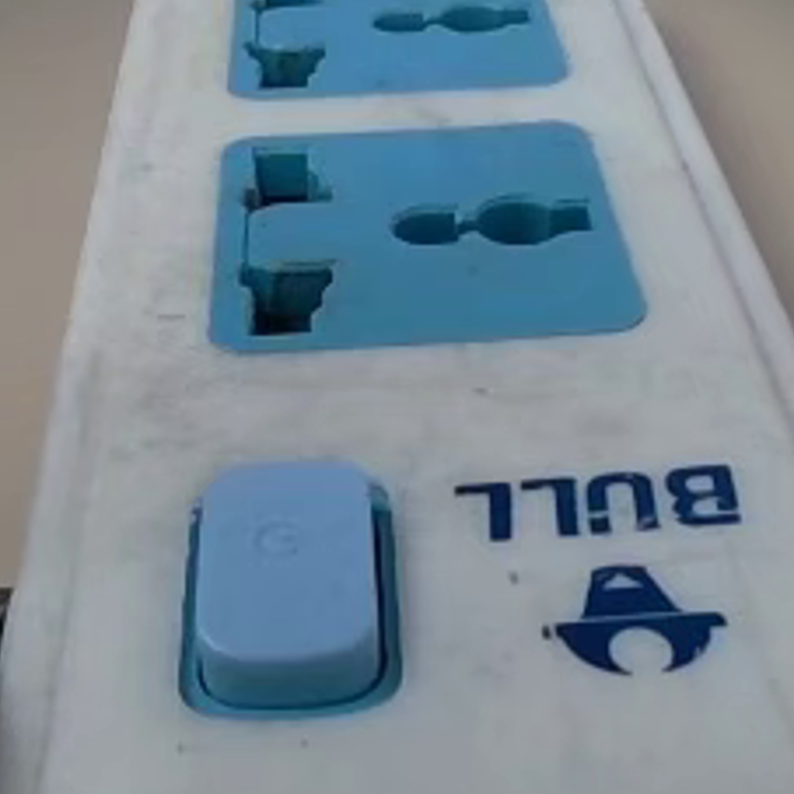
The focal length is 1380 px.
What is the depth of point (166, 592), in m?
0.084
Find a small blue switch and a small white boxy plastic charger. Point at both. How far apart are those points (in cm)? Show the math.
Small blue switch: at (288, 589), depth ≈ 7.9 cm
Small white boxy plastic charger: at (480, 739), depth ≈ 7.5 cm
Gap across the image ≈ 1.3 cm
Depth gap = 7.9 − 7.5 = 0.4 cm
Total distance = √(gap across the image² + depth gap²) = √(1.3² + 0.4²) = 1.4 cm
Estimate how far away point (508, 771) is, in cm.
7.4
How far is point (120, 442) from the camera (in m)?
0.096
